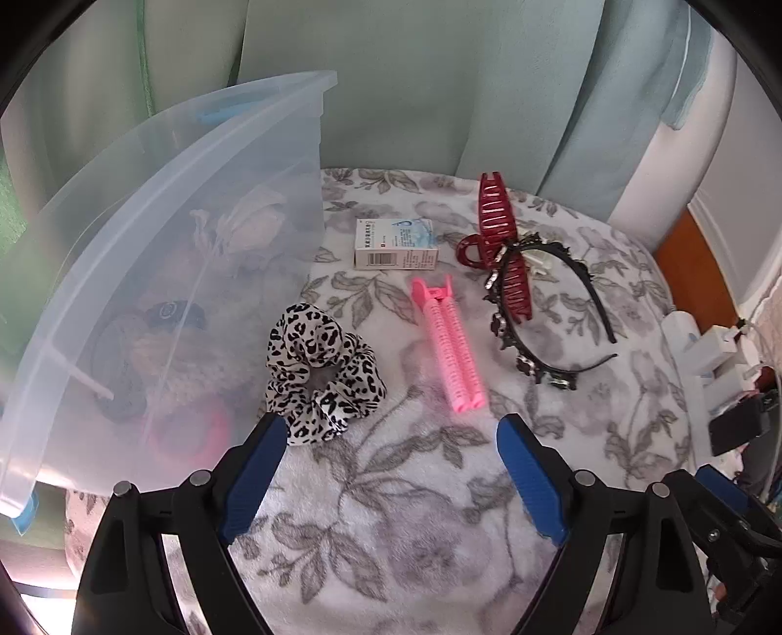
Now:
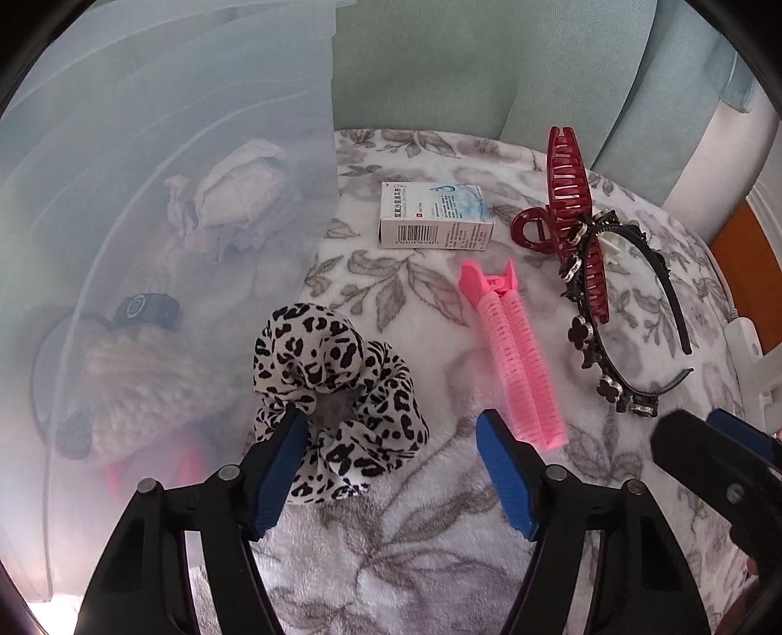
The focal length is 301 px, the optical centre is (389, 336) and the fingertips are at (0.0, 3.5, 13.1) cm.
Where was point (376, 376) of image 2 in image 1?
[351, 354]
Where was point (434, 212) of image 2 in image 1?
[394, 242]
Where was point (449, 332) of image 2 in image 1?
[403, 328]
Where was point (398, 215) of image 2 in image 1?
[368, 245]
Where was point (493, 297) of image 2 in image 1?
[433, 302]
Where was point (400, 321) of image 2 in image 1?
[369, 321]
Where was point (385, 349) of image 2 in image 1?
[357, 339]
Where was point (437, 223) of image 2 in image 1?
[395, 251]
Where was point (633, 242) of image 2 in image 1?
[558, 256]
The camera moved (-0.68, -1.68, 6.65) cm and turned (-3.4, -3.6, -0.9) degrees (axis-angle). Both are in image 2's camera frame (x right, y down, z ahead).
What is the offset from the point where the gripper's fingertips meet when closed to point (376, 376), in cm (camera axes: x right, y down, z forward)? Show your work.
In image 1: (351, 354)
Lens distortion: small
With the camera's turn undone = (351, 354) rotated by (3.4, 3.6, 0.9) degrees = (370, 336)
Shift in y = 336 - 376 = -40 px
Pixels from centre = 336 - 336 = 0 px
Depth = (focal length * move down - pixels from centre * move ahead) / shift = (301 * (-1.68) - 0 * 6.65) / (-40) = (-505.68 - 0) / (-40) = -505.68 / (-40) = 12.6 cm
Right of the camera = (x - centre x) * depth / focal length = (376 - 389) * 12.6 / 301 = -0.5 cm
Down from the camera = (y - centre y) * depth / focal length = (376 - 336) * 12.6 / 301 = 1.7 cm
From the fingertips = (right, down, depth) - fingertips = (-0.5, 1.7, 12.6) - (0.0, 3.5, 13.1) = (-0.5, -1.8, -0.5) cm
Would closing now pinch that exact spot? maybe
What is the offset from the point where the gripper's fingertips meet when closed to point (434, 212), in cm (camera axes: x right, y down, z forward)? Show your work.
In image 1: (394, 242)
Lens distortion: too large to triangulate
Estimated depth ~ 16.9 cm
Right of the camera ~ 2.7 cm
Down from the camera ~ -7.5 cm
From the fingertips = (right, down, depth) - fingertips = (2.7, -7.5, 16.9) - (0.0, 3.5, 13.1) = (2.7, -11.0, 3.8) cm
Would closing now pinch that exact spot? no
